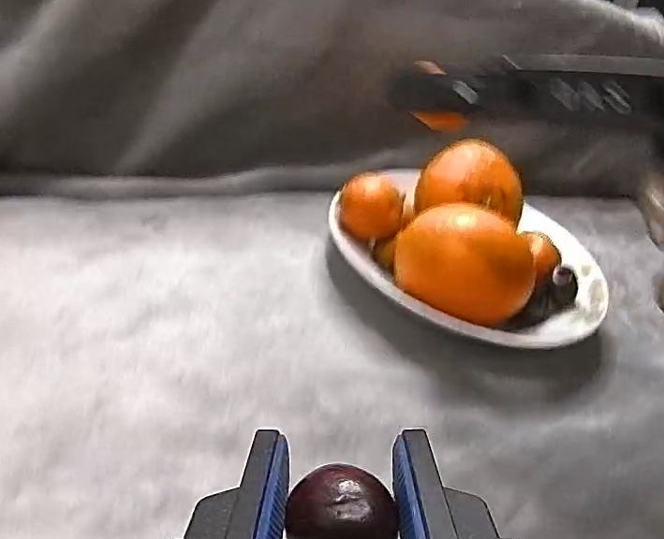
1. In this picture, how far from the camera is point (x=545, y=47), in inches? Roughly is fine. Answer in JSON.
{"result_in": 17}
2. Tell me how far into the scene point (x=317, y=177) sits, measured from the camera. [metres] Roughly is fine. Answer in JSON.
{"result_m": 0.42}
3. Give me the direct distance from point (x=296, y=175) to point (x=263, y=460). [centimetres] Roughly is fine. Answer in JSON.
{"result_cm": 33}
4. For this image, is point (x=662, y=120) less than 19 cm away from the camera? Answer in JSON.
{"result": true}
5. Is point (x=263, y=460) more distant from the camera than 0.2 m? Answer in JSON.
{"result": false}
